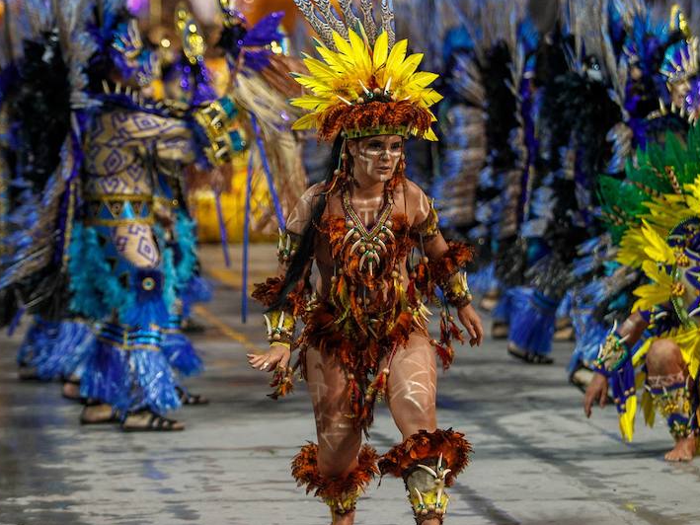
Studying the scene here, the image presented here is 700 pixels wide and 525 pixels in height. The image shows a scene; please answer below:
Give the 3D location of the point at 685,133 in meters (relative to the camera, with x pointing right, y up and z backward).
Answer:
(1.71, 0.66, -17.46)

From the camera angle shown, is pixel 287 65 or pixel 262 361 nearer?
pixel 262 361

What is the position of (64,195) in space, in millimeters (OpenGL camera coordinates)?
(-1498, 350, -18024)

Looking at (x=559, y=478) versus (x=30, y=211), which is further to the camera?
(x=30, y=211)

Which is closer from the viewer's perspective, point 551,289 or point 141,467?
point 141,467

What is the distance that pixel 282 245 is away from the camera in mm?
12130

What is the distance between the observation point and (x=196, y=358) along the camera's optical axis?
63.7 feet

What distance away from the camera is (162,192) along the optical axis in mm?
18201

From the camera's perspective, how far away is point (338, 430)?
12.1 m

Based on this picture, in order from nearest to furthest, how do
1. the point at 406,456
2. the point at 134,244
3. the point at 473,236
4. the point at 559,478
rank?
1. the point at 406,456
2. the point at 559,478
3. the point at 134,244
4. the point at 473,236

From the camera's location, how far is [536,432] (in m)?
17.2

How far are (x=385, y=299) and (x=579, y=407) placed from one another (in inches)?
267

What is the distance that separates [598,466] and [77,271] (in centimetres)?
384

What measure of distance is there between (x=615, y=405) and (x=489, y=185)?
6948 millimetres

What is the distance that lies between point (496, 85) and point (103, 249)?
7660 millimetres

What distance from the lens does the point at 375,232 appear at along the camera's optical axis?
39.4 ft

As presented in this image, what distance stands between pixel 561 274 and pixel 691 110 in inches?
117

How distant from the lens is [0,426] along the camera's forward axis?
17.9 meters

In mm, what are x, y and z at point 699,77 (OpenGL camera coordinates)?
(1826, 967, -17902)

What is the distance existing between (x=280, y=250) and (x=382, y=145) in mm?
548

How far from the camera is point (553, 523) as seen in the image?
42.2 ft

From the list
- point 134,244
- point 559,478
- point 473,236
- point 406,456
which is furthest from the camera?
point 473,236

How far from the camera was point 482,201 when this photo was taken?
25.7 metres
